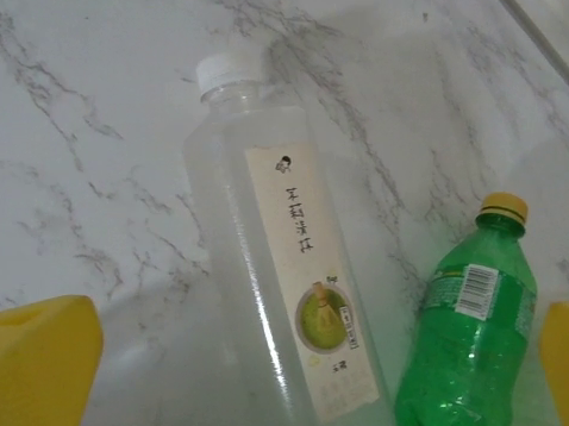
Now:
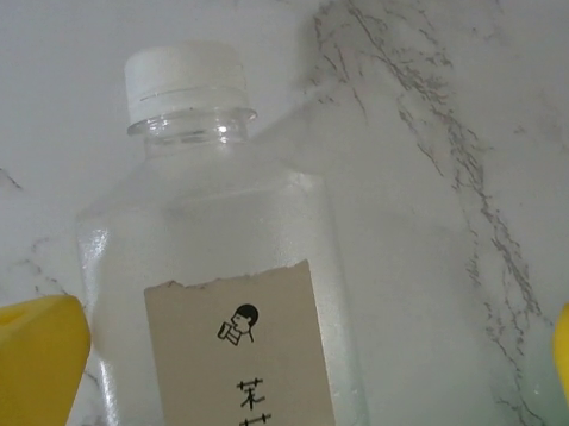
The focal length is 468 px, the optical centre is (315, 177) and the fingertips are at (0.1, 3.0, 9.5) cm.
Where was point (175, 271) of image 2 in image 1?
[255, 142]
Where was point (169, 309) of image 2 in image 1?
[255, 157]
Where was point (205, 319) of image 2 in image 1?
[270, 161]
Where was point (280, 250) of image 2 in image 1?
[294, 134]
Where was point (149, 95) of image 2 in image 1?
[211, 78]
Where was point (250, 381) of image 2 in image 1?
[291, 188]
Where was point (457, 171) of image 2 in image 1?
[352, 131]
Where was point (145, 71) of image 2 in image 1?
[208, 67]
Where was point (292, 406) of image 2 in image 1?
[310, 200]
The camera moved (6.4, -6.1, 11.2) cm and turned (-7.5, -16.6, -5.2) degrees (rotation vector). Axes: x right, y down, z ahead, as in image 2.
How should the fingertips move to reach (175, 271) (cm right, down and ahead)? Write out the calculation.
Match in image 1: (255, 142)
Lens distortion: small
With the camera's turn undone = (255, 142) rotated by (7.5, 16.6, 5.2) degrees = (398, 79)
Parallax in x = 398 - 175 = 223 px
Pixels from centre = 398 - 315 = 83 px
Depth = (focal length * move right - pixels from centre * move ahead) / parallax = (468 * 6.4 - 83 * 11.2) / 223 = (2995.2 - 929.6) / 223 = 2065.6 / 223 = 9.3 cm
Right of the camera = (x - centre x) * depth / focal length = (175 - 315) * 9.3 / 468 = -2.8 cm
Down from the camera = (y - centre y) * depth / focal length = (271 - 177) * 9.3 / 468 = 1.9 cm
From the fingertips = (right, down, depth) - fingertips = (-2.8, 1.9, 9.3) - (0.1, 3.0, 9.5) = (-2.9, -1.1, -0.2) cm
If I closed now, would that point be between the fingertips? maybe
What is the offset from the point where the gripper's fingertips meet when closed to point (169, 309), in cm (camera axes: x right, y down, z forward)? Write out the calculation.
Match in image 1: (255, 157)
Lens distortion: small
With the camera's turn undone = (255, 157) rotated by (7.5, 16.6, 5.2) degrees = (397, 95)
Parallax in x = 397 - 169 = 228 px
Pixels from centre = 397 - 315 = 82 px
Depth = (focal length * move right - pixels from centre * move ahead) / parallax = (468 * 6.4 - 82 * 11.2) / 228 = (2995.2 - 918.4) / 228 = 2076.8 / 228 = 9.1 cm
Right of the camera = (x - centre x) * depth / focal length = (169 - 315) * 9.1 / 468 = -2.8 cm
Down from the camera = (y - centre y) * depth / focal length = (309 - 177) * 9.1 / 468 = 2.6 cm
From the fingertips = (right, down, depth) - fingertips = (-2.8, 2.6, 9.1) - (0.1, 3.0, 9.5) = (-2.9, -0.4, -0.4) cm
If I closed now, would that point be between the fingertips? maybe
